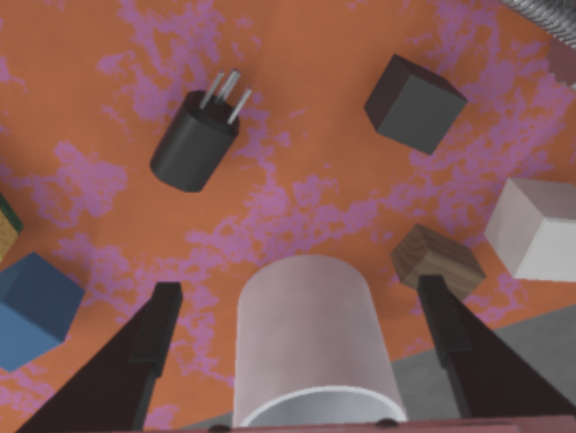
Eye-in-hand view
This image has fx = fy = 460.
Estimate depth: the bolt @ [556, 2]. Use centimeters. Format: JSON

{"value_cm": 15.7}

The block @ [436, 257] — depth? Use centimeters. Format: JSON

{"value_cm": 23.6}

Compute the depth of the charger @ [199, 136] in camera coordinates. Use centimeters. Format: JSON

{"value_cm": 18.5}

